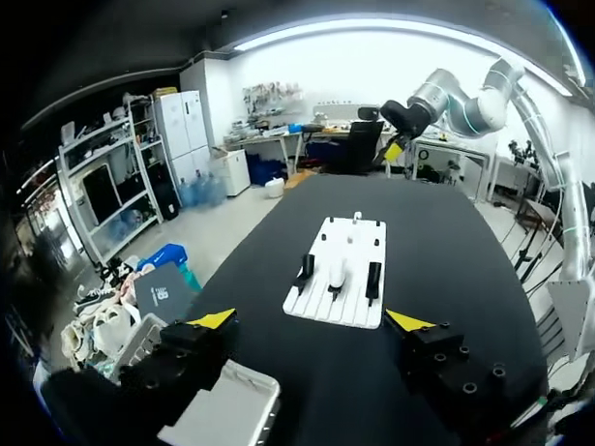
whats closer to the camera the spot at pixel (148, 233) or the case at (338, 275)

The case at (338, 275).

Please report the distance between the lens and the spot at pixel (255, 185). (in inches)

126.7 inches.

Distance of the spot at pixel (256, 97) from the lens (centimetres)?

312.8 centimetres.

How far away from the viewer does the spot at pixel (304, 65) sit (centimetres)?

257.7 centimetres.

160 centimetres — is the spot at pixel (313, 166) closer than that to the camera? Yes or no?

No.

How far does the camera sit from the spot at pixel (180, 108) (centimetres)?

250.1 centimetres.

